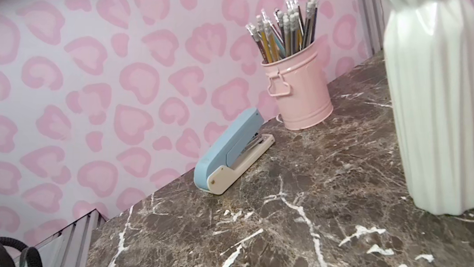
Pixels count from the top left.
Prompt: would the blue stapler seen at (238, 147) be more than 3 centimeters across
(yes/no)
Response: Yes

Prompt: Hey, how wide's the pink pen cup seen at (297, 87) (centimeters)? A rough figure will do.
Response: 9 centimeters

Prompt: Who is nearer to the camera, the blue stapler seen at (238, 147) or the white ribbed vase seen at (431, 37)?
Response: The white ribbed vase

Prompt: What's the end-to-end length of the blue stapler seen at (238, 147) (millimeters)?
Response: 145 millimeters

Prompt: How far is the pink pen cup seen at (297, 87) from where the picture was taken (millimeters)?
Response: 466 millimeters

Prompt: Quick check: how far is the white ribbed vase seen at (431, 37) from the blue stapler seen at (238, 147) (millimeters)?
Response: 307 millimeters

